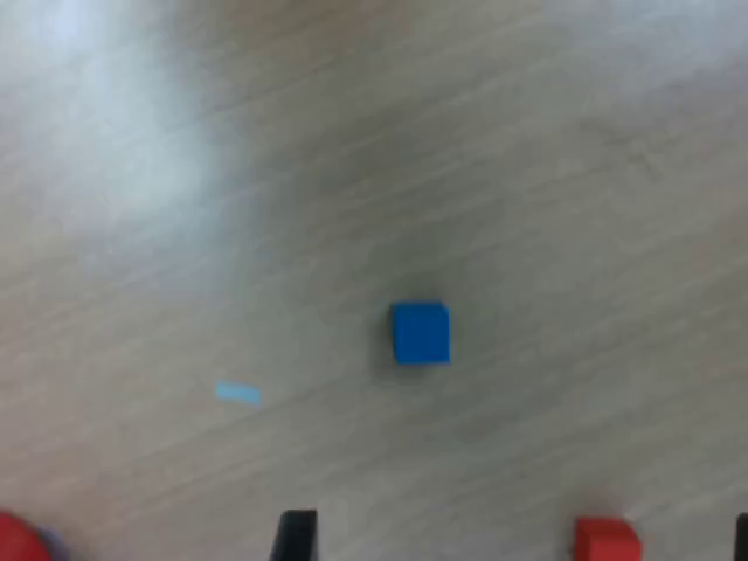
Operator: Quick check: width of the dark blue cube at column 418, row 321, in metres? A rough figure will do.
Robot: 0.03 metres
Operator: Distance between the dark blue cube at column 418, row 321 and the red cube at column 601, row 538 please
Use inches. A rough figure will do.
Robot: 6 inches
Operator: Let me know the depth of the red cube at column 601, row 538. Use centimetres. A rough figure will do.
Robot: 35 centimetres
